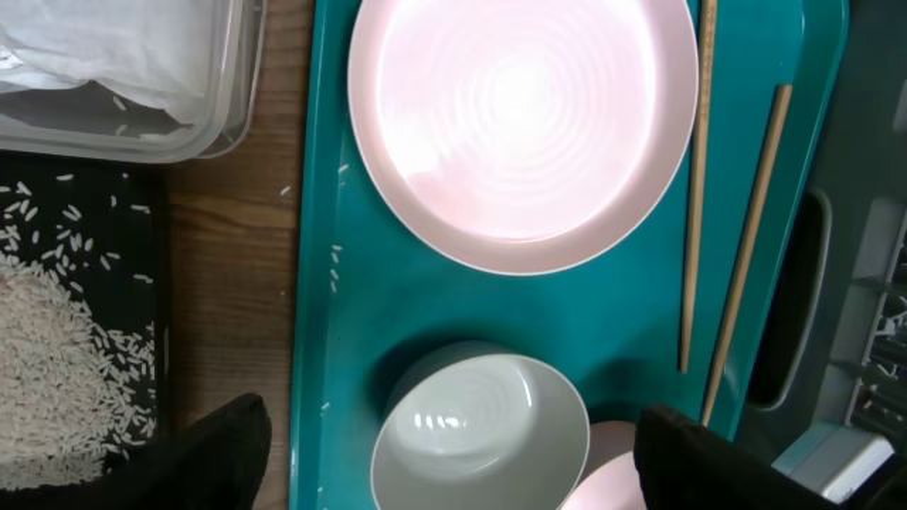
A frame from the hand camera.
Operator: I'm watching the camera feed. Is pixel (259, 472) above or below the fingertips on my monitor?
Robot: below
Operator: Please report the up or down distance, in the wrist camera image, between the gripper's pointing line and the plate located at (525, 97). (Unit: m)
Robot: 0.040 up
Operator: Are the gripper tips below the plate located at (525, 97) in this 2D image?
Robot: yes
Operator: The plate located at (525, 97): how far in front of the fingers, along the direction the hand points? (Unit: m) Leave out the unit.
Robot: 0.189
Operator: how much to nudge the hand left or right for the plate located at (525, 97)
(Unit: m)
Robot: 0.038 to the right
